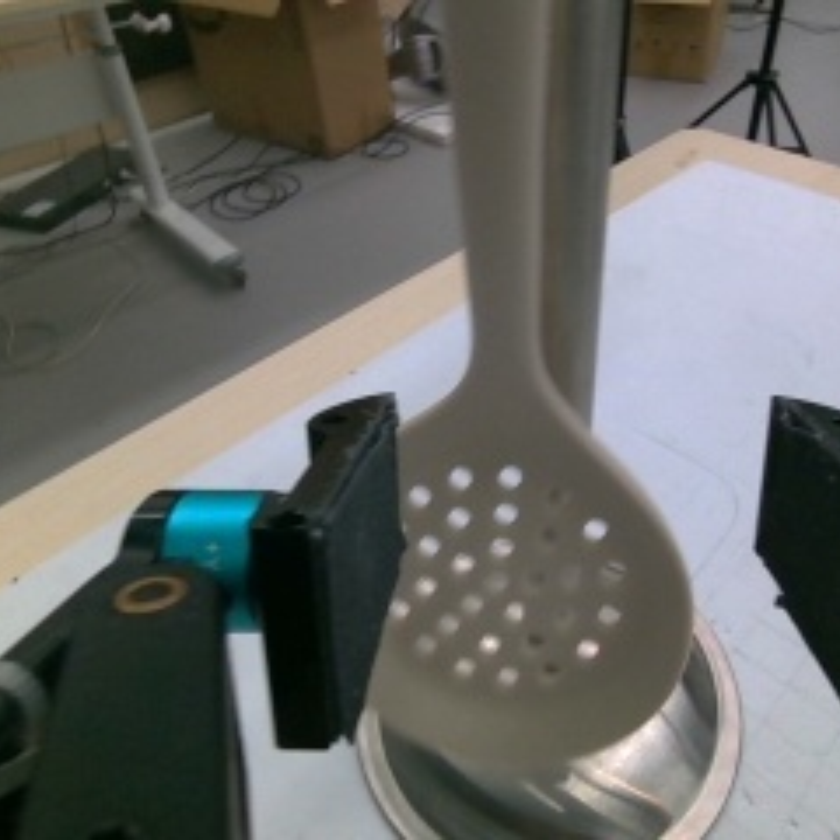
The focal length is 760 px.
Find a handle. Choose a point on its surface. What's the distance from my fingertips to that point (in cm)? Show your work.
Where the fingertips would meet: at (572, 470), depth ≈ 11.4 cm
Handle: at (509, 166), depth ≈ 13.9 cm
Forward = object depth − fingertip depth = 13.9 − 11.4 = 2.5 cm
Right of the fingertips ≈ -0.9 cm
Down from the fingertips ≈ -5.4 cm
Straight-line distance = √(forward² + right² + down²) = √(2.5² + (-0.9)² + (-5.4)²) = 6.0 cm
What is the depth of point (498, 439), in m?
0.179
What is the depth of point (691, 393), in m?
0.431
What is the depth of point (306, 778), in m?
0.277
